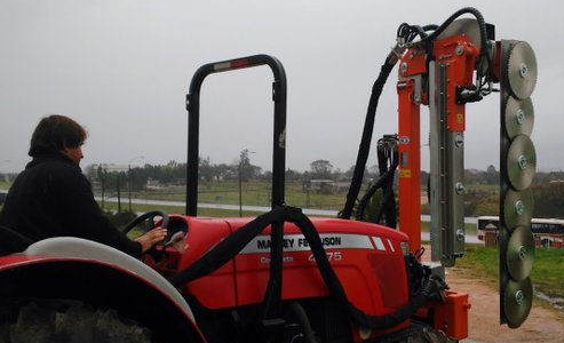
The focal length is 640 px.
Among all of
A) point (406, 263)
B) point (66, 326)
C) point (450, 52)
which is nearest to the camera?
point (66, 326)

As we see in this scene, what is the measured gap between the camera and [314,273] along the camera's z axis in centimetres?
399

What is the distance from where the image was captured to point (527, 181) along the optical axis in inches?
236

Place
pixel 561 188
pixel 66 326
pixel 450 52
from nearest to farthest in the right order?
pixel 66 326 → pixel 450 52 → pixel 561 188

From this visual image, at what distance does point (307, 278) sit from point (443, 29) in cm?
287

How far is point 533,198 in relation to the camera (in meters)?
6.10

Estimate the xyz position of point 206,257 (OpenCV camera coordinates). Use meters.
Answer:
(-0.38, 0.44, 3.25)

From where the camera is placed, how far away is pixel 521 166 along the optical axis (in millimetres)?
5903

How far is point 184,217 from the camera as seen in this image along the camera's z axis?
365 centimetres

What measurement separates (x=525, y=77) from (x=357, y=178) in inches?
69.8

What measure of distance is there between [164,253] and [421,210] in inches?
127

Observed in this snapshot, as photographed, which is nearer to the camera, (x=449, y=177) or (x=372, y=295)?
(x=372, y=295)

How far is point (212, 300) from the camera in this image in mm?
3466

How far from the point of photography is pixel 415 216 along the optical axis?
5.98 m

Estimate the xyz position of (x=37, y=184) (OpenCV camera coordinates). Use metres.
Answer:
(-1.08, 0.06, 2.84)

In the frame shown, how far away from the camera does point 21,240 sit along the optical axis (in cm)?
250

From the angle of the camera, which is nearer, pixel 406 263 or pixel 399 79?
pixel 406 263

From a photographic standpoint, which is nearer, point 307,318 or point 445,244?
point 307,318

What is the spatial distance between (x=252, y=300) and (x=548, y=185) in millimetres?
45813

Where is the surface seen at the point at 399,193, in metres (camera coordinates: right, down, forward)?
(1.09, 0.21, 5.92)

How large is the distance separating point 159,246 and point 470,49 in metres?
3.43

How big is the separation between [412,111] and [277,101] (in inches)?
102

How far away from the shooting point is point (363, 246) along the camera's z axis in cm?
427
